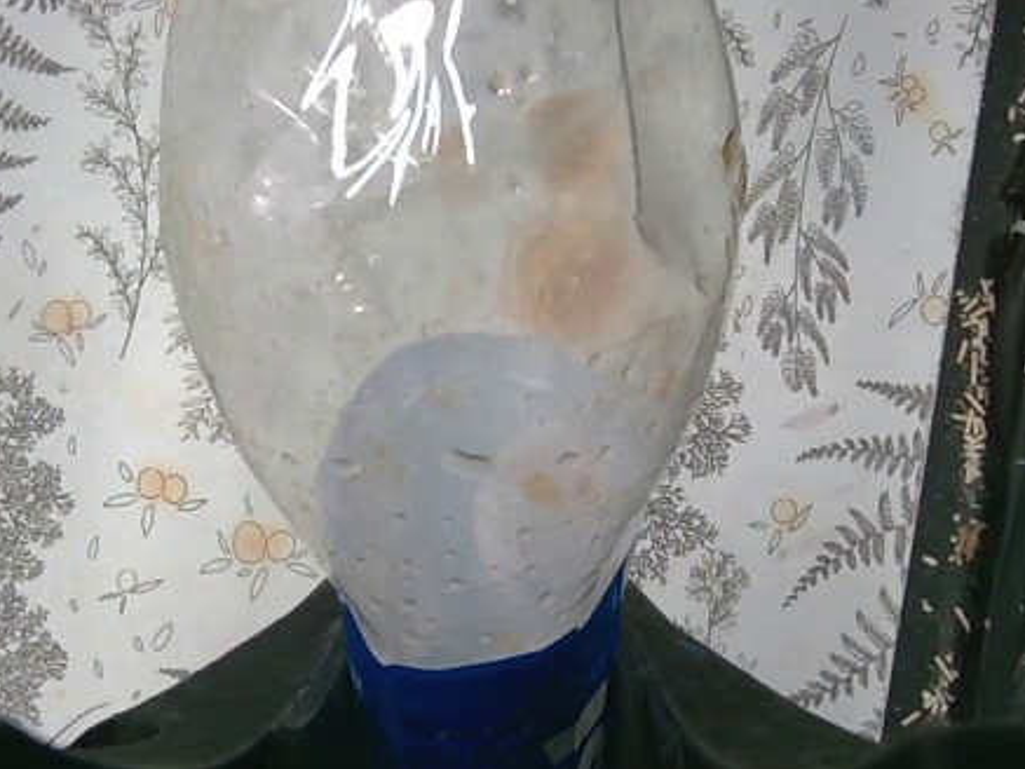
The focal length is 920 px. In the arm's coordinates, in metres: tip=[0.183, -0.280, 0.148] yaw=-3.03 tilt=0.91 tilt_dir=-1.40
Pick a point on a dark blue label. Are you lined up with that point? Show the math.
Dark blue label: at (486, 751)
Where the gripper would land if lowered vertically: (489, 565)
Offset right in the picture ≈ 0.006 m
Offset up in the picture ≈ -0.013 m
Picture right, in the arm's axes = (cos(yaw), sin(yaw)) = (cos(-3.03), sin(-3.03)) = (-0.994, -0.111)
Picture up, in the arm's axes = (-sin(yaw), cos(yaw)) = (0.111, -0.994)
Move = offset right · picture right + offset up · picture up = 0.006 · (-0.994, -0.111) + (-0.013) · (0.111, -0.994) = (-0.007, 0.012) m
Goal = tip + move = (0.183, -0.280) + (-0.007, 0.012) = (0.176, -0.268) m
Distance to move = √((-0.007)² + 0.012²) = 0.014 m
Lined up (within 0.02 m)? 0.014 < 0.02, so yes
